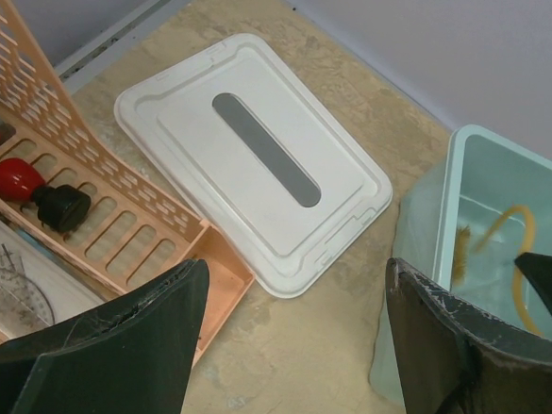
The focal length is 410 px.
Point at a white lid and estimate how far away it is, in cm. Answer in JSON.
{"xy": [256, 154], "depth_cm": 46.2}
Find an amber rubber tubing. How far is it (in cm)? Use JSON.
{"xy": [520, 209], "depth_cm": 50.7}
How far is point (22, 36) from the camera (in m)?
0.247
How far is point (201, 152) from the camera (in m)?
0.440
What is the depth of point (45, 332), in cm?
8.1
